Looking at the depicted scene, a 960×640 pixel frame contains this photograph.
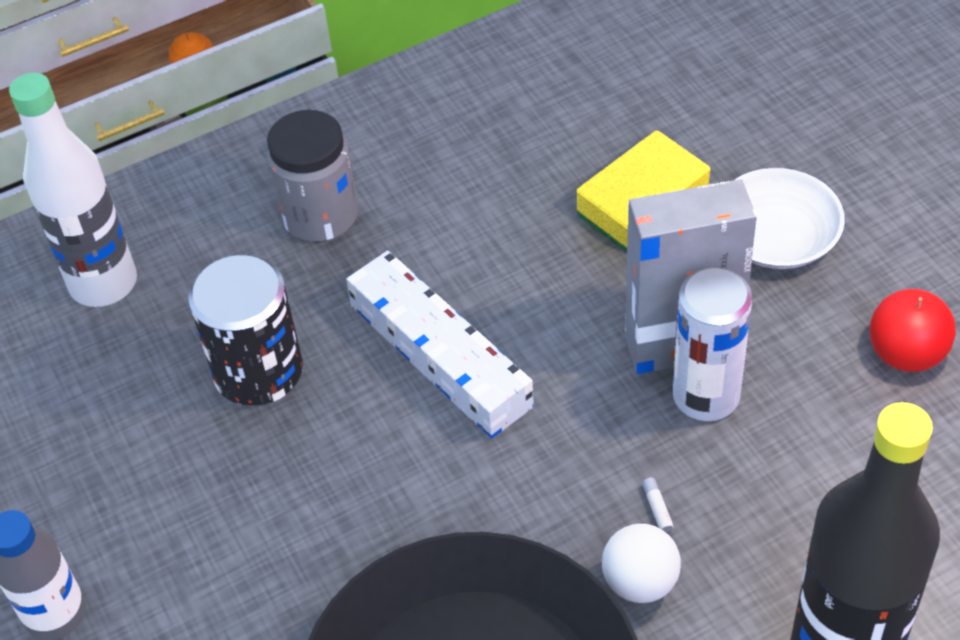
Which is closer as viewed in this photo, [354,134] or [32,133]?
[32,133]

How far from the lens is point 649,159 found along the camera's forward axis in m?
1.424

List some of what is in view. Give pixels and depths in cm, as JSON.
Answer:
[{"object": "box", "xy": [675, 254], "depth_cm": 121.5}, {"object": "can", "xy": [711, 343], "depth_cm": 121.2}]

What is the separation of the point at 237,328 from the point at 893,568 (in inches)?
20.48

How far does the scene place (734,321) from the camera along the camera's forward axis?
119.5 centimetres

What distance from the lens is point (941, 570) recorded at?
3.962ft

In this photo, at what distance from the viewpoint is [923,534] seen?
99.2cm

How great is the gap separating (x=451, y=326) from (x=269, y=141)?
0.725ft

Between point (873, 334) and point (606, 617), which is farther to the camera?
point (873, 334)

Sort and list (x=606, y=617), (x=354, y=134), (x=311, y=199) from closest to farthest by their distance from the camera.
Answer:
(x=606, y=617) → (x=311, y=199) → (x=354, y=134)

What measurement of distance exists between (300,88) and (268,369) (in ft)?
5.059

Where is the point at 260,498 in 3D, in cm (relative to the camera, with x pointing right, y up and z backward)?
(-17.0, -13.8, -127.8)

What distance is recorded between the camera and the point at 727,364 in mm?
1235

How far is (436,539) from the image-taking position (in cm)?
119.5

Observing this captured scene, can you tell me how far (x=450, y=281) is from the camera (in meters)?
1.398

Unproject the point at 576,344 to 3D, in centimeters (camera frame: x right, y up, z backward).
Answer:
(7.9, -2.0, -135.1)

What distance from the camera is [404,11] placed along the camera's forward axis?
2.987m

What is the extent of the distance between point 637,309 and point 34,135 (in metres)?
0.480
